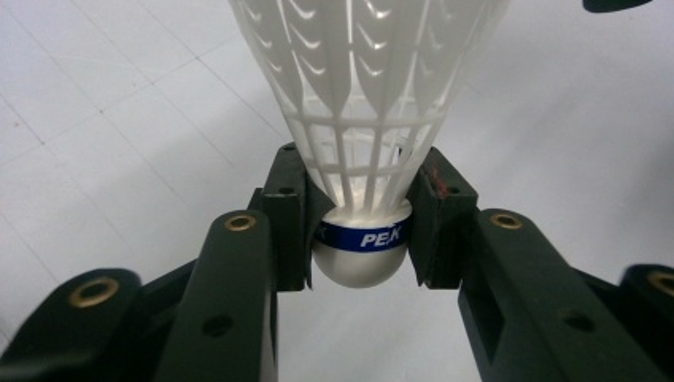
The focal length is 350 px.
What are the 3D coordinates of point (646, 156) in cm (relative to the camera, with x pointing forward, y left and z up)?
(23.1, -21.0, 2.3)

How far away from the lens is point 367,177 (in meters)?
0.08

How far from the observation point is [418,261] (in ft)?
0.30

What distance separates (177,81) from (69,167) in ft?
0.23

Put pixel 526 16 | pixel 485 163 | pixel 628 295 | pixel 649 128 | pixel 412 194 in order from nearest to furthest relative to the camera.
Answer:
1. pixel 628 295
2. pixel 412 194
3. pixel 485 163
4. pixel 649 128
5. pixel 526 16

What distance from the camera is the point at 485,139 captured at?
21.5cm

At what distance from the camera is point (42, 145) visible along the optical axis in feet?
0.55

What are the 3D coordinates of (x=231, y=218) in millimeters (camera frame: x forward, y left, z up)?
(78, 24, -6)

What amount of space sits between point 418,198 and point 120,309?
2.70 inches

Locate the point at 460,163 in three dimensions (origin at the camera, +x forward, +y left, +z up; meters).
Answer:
(0.204, -0.074, 0.016)

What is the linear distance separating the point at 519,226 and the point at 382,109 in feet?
0.13

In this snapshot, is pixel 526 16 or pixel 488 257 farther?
pixel 526 16

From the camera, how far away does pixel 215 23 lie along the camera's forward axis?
220 millimetres

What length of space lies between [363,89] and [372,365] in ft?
0.42

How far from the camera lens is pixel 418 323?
0.530 feet

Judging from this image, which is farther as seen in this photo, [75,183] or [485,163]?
[485,163]

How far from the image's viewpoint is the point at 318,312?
0.513 feet

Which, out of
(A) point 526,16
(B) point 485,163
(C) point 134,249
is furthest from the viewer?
(A) point 526,16

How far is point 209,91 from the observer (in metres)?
0.20

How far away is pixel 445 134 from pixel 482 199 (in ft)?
0.15

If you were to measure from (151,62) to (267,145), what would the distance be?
86 mm

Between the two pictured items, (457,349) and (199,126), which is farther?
(199,126)

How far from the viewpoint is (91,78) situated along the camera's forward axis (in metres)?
0.19
